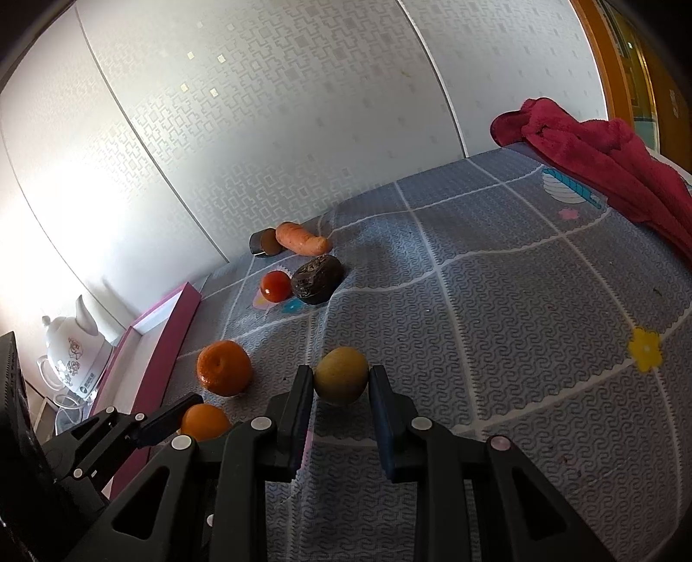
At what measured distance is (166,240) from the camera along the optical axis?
1.190 feet

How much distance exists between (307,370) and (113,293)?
1.895 ft

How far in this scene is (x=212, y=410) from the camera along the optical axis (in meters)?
0.144

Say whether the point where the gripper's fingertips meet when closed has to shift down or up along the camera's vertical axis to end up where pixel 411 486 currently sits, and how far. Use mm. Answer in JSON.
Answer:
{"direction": "down", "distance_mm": 43}

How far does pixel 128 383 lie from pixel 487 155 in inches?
23.20

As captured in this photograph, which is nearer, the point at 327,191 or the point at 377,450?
the point at 377,450

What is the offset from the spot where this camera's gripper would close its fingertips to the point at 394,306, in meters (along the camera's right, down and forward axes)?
(0.034, -0.033, 0.041)

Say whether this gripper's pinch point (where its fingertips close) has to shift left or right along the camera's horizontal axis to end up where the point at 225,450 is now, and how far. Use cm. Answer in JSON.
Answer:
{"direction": "left", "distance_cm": 3.4}

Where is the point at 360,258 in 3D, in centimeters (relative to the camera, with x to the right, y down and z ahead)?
(1.7, -3.4, 21.8)

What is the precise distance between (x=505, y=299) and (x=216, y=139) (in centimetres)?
36.1

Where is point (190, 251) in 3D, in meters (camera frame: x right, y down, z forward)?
(-0.247, -0.081, 0.381)

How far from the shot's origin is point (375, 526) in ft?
0.264

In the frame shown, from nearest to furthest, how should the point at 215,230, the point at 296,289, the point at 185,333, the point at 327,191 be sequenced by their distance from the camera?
the point at 296,289, the point at 185,333, the point at 327,191, the point at 215,230

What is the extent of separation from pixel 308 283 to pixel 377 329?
0.224 feet

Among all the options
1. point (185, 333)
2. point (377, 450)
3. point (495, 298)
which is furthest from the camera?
point (185, 333)

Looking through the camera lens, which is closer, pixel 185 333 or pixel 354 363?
pixel 354 363

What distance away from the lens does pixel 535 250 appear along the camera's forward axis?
14.3 cm

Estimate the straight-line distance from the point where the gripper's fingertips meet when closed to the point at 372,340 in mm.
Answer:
35

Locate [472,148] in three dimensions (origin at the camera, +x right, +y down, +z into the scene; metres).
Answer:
(0.181, -0.209, 0.287)

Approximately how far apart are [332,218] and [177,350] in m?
0.242

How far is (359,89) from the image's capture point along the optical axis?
0.243 metres

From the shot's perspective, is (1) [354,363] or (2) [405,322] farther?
(2) [405,322]

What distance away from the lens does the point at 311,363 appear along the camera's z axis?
0.549 feet

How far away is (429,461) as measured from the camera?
61 mm

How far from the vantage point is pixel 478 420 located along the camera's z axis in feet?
0.321

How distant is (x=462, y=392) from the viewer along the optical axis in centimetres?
11.1

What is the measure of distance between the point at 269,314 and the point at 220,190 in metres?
0.218
